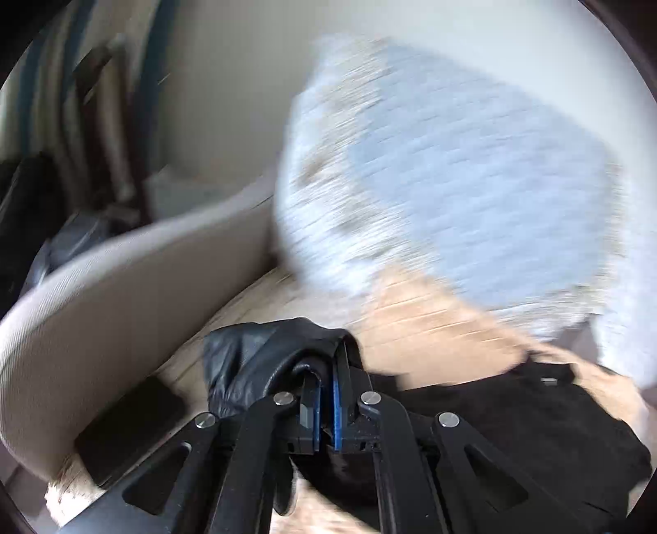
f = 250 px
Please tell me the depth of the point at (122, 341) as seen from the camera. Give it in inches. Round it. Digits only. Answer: 7
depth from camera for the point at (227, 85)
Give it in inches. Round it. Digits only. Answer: 25
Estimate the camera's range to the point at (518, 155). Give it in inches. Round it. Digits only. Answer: 11
